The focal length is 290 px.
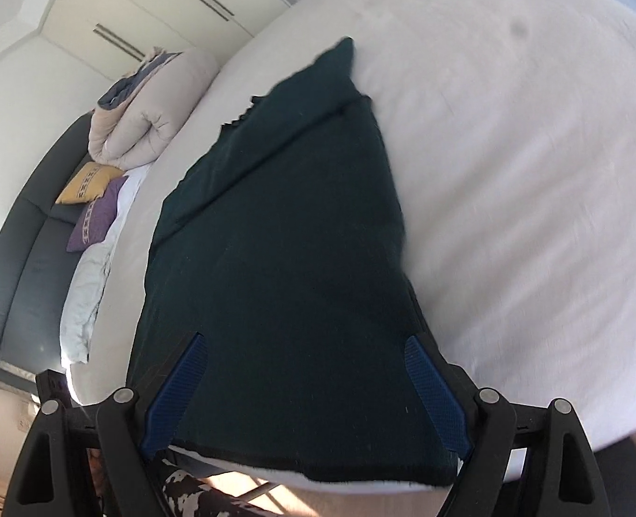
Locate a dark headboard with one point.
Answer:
[10, 284]

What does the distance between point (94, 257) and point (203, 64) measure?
1.053 m

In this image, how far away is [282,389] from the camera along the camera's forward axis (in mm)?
168

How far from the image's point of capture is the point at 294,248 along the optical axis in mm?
216

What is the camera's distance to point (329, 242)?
0.194 m

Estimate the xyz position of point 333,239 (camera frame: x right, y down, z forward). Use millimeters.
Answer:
(11, -13, 193)

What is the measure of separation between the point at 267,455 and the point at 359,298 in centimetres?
11.5

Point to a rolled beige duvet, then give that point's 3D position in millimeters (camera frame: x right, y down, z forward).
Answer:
[150, 106], at (-694, -638, 938)

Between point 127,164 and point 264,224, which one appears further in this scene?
point 127,164

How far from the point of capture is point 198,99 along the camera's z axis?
3.568 feet

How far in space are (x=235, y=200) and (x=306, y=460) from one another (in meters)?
0.275

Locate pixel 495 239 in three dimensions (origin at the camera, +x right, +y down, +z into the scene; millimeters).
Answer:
(90, -9, 127)

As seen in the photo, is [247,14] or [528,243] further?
[247,14]

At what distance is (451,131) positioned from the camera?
172mm

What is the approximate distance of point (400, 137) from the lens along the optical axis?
0.667 ft

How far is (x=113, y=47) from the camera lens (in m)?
1.434

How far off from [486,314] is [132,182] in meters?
1.429

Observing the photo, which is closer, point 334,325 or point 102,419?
point 102,419

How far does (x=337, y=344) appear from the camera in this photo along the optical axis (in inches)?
6.27
